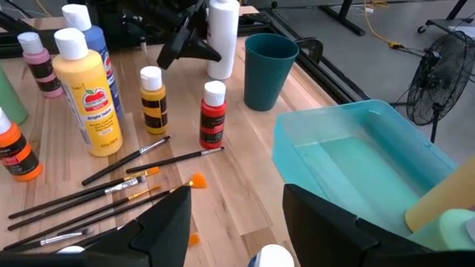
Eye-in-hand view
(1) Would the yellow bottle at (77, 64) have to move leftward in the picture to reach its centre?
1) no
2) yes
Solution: 1) no
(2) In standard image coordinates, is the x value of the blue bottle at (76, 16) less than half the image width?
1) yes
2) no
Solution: 1) yes
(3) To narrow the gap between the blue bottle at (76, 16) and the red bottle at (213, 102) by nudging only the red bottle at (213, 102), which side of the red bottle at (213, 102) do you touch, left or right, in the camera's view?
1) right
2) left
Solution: 1) right
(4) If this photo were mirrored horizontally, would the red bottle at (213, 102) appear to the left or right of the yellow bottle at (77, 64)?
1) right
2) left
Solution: 2) left
